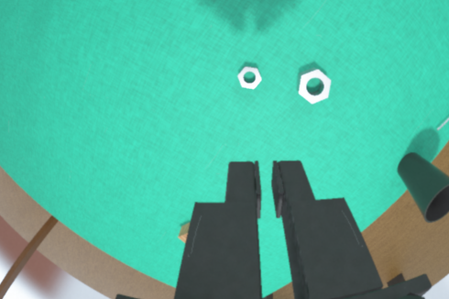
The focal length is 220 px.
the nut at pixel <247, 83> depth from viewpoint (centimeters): 27.5
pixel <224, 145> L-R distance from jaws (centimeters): left 4.0
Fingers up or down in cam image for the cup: down
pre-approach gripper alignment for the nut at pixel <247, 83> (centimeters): left 0.6 and up 0.2
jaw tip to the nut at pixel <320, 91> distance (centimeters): 19.7
